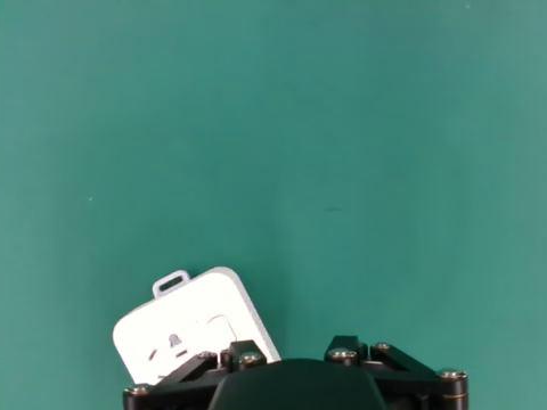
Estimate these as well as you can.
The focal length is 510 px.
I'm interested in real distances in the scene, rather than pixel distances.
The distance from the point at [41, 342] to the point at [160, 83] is 17 cm.
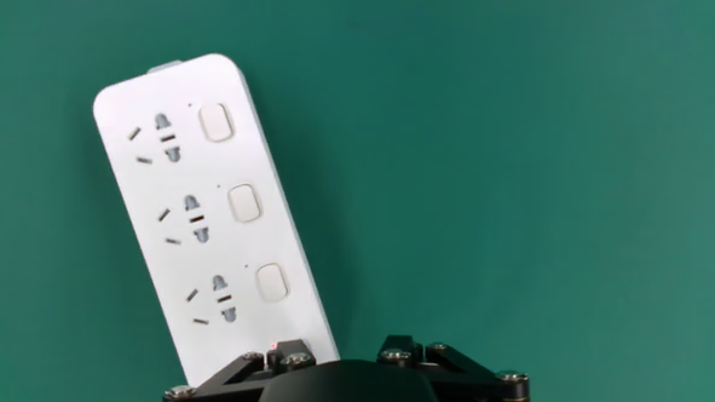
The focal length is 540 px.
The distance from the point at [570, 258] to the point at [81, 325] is 28 cm.
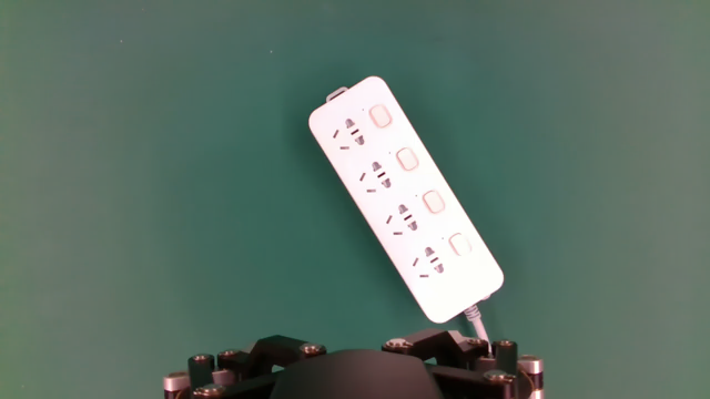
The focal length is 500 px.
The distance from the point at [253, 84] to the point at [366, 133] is 11 cm.
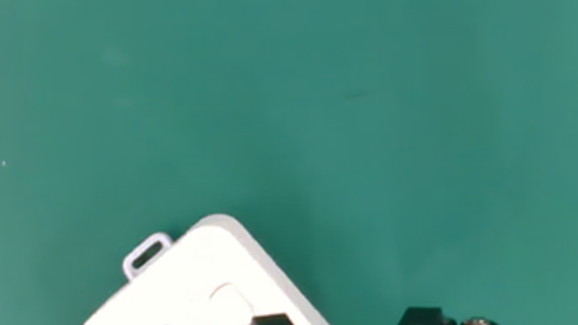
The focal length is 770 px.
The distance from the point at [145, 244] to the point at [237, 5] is 10 cm.
